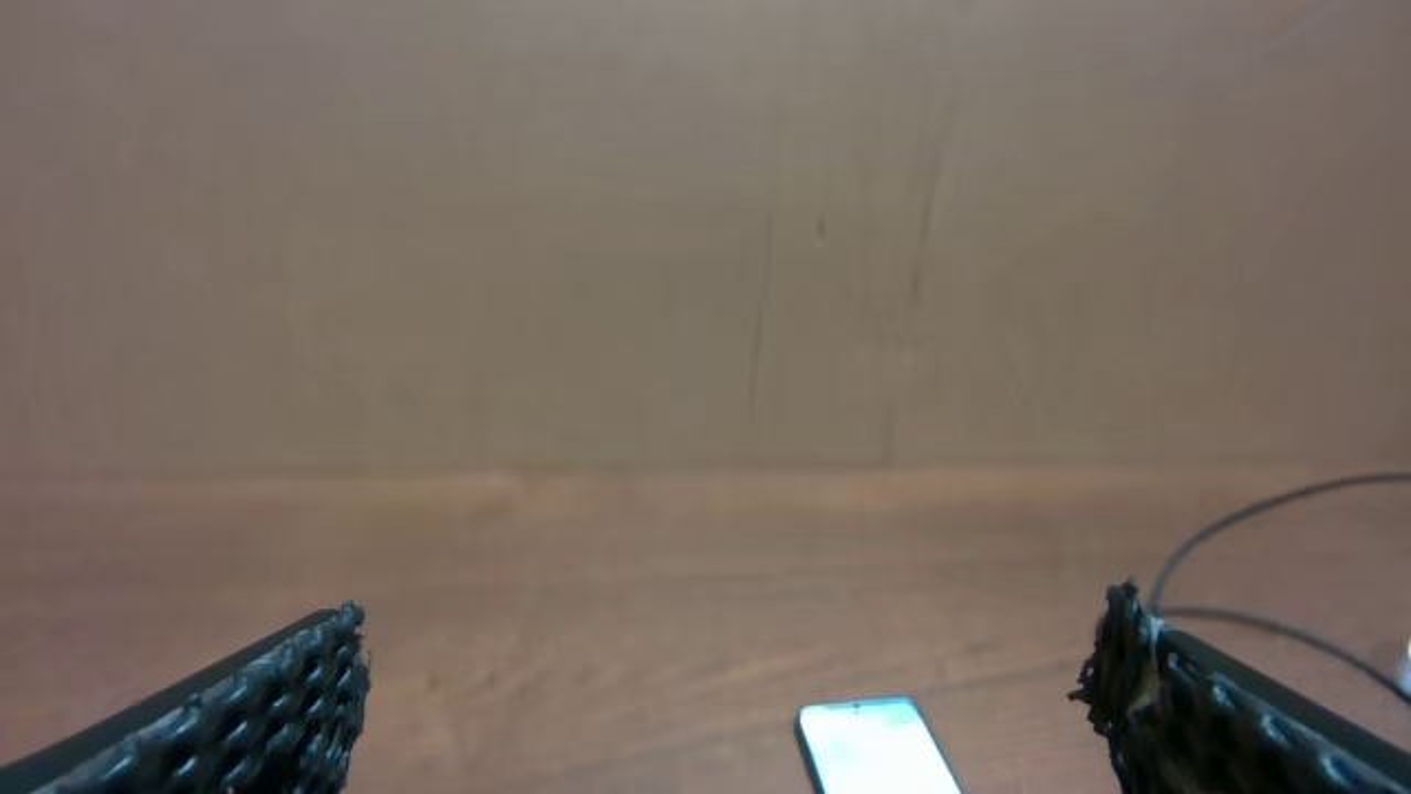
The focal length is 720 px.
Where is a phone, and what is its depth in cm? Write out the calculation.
Pixel: (874, 753)
Edges: (803, 745), (938, 745)
Span in the image = 938 - 803 = 135 px
Actual span ≈ 7.7 cm
Distance = focal length · actual span / span in the image = 720 · 7.7 / 135 = 41.1 cm
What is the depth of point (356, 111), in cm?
54.3
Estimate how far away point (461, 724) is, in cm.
40.9
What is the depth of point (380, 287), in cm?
59.5
